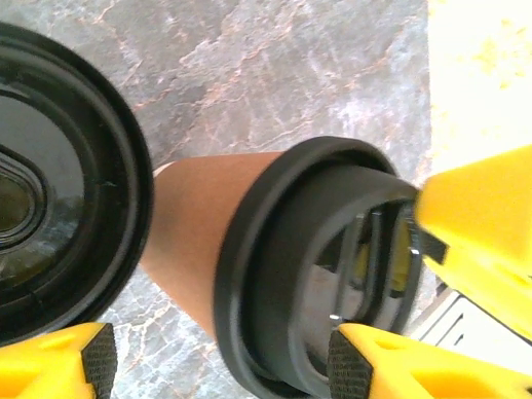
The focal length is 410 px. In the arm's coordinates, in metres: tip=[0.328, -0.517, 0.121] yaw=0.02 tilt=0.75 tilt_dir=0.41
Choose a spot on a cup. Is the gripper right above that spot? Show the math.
Cup: at (202, 223)
Spot straight below the gripper: (129, 283)
Error right in the picture ≈ 0.020 m
Error up in the picture ≈ 0.019 m
Picture right, in the arm's axes = (cos(yaw), sin(yaw)) = (cos(0.02), sin(0.02)) = (1.000, 0.020)
Picture up, in the arm's axes = (-sin(yaw), cos(yaw)) = (-0.020, 1.000)
Move = error right × picture right + error up × picture up = 0.020 × (1.000, 0.020) + 0.019 × (-0.020, 1.000) = (0.020, 0.019) m
New position = tip + move = (0.328, -0.517) + (0.020, 0.019) = (0.348, -0.498) m
Distance to move = √(0.020² + 0.019²) = 0.028 m
Lined up (within 0.02 m)? 0.028 ≥ 0.02, so no
